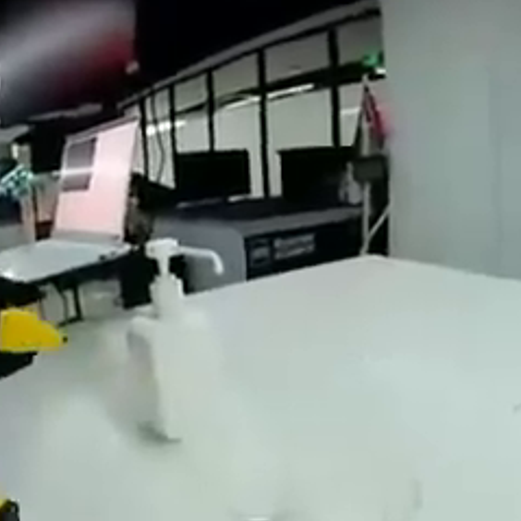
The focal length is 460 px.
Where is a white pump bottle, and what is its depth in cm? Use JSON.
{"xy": [171, 341], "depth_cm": 43.0}
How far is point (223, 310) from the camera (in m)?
0.867
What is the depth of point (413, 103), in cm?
266.2
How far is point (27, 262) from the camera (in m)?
0.762
